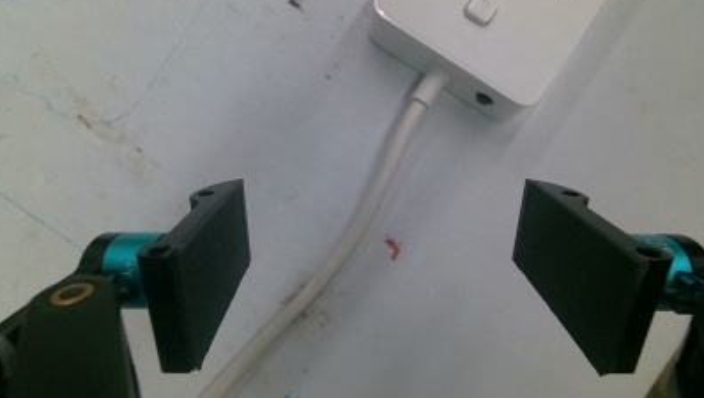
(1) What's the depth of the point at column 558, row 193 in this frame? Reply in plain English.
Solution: Estimated at 9.5cm.
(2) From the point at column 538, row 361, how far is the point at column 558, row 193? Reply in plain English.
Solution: roughly 13.6cm
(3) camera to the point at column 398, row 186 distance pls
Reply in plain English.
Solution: 19.6cm or so.
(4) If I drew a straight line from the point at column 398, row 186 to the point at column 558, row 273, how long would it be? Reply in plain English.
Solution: Roughly 11.0cm.
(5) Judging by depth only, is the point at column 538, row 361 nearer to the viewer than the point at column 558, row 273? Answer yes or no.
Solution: no
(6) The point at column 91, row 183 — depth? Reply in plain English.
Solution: 19.9cm from the camera.
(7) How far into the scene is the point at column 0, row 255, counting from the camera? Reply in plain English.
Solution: I'd say 19.9cm.
